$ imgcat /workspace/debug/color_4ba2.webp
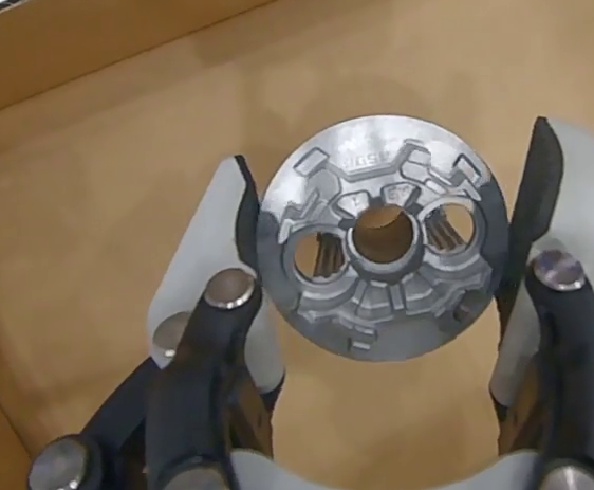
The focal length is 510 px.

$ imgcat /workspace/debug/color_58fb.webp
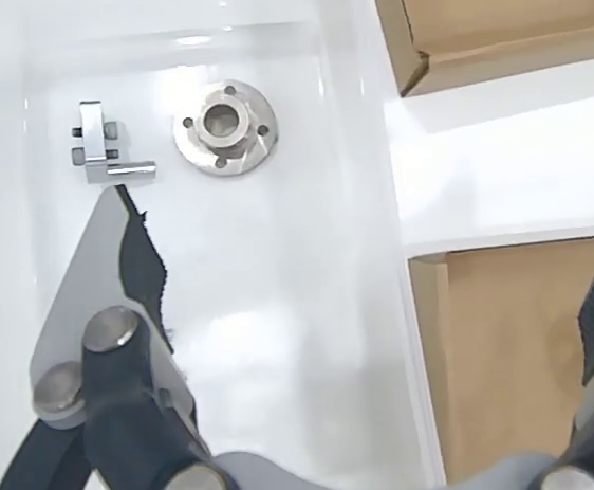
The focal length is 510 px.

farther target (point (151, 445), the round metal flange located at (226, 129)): the round metal flange located at (226, 129)
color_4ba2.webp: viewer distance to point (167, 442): 8 centimeters
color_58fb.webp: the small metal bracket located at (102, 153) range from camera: 29 centimeters
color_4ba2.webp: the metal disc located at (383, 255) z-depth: 11 centimeters
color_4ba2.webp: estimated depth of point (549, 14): 16 centimeters
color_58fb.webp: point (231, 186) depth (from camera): 31 centimeters
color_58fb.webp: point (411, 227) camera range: 30 centimeters
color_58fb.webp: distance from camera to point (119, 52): 30 centimeters
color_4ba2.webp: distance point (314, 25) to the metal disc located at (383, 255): 9 centimeters
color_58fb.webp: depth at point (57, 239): 31 centimeters
